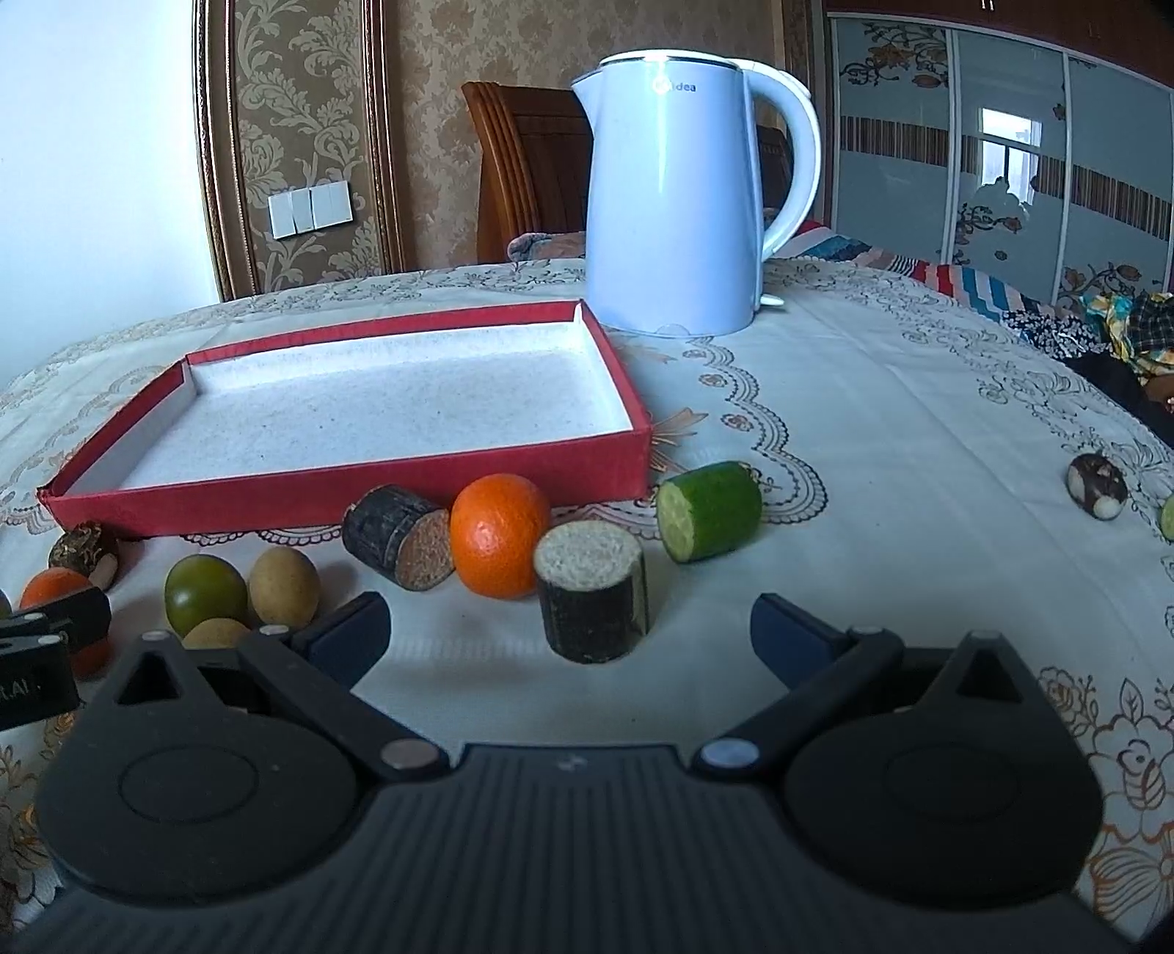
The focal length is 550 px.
Which way does the cucumber slice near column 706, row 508 need to move relative to the camera to reach the white electric kettle, farther or closer? Return JSON.

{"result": "farther"}

When the cucumber slice is moved to the red tray near column 266, row 432, does it go right or left in the photo? Return JSON.

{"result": "left"}

In this wrist-camera shot, is the red tray near column 266, row 432 to the right or the left of the white electric kettle? Return JSON.

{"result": "left"}

